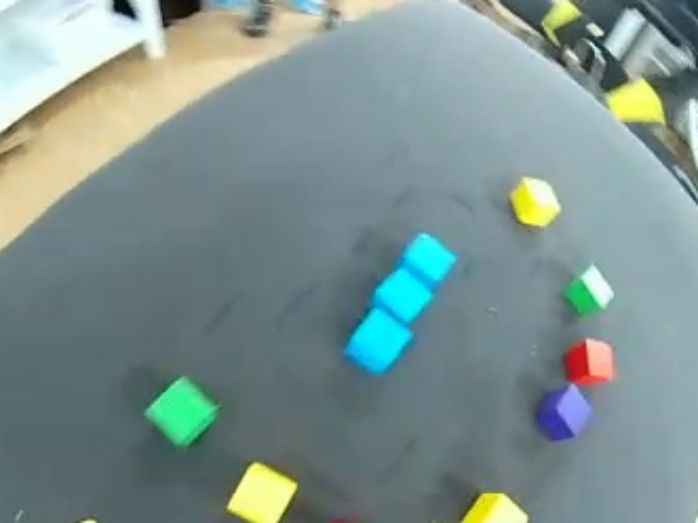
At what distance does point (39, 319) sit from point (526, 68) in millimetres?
674

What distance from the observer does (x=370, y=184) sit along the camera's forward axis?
39.5 cm

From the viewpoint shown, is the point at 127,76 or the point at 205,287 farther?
the point at 127,76

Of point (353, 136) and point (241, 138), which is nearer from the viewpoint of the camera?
point (241, 138)

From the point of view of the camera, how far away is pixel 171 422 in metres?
0.239

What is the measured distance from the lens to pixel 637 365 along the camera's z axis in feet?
1.242

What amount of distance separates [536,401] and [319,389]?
183mm

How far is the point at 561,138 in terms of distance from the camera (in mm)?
513

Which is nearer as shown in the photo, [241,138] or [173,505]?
[173,505]

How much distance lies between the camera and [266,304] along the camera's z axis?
0.320 metres

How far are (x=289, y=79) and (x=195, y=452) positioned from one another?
37.8 centimetres

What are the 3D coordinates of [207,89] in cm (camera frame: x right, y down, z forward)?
(-44.9, -61.7, 141.1)

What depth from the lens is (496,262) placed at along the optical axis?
38.6 cm

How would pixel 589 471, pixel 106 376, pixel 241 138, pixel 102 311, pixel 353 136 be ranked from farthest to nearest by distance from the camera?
1. pixel 353 136
2. pixel 241 138
3. pixel 589 471
4. pixel 102 311
5. pixel 106 376

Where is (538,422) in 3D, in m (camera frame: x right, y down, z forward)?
(0.160, 0.120, 0.323)

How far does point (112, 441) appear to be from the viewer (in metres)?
0.247

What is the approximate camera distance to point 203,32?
1.590 meters

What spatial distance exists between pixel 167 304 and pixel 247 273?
0.212 feet

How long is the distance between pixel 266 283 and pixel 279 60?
28.2cm

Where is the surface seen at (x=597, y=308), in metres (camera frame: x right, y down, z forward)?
(0.250, 0.031, 0.394)

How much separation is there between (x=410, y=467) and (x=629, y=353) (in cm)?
27.1

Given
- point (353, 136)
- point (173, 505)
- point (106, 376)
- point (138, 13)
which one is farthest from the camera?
point (138, 13)

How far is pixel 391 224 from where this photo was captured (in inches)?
14.91
